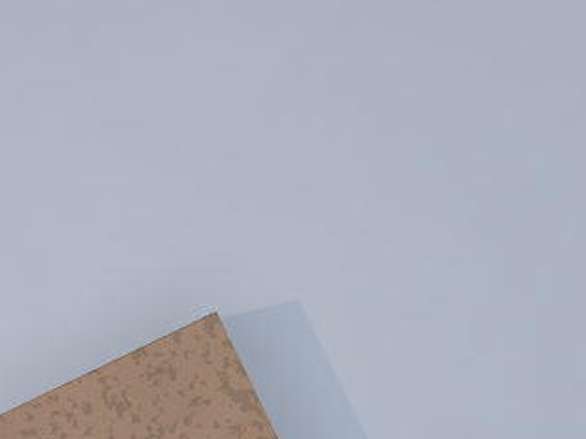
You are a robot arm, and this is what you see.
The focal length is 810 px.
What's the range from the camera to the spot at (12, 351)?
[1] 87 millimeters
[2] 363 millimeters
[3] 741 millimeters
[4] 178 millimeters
2
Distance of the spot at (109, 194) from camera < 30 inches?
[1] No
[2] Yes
2
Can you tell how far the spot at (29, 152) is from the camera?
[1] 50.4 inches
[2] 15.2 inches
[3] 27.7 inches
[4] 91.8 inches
2
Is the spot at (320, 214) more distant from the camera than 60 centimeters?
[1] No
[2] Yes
1
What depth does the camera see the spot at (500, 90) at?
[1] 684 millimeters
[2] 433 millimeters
2
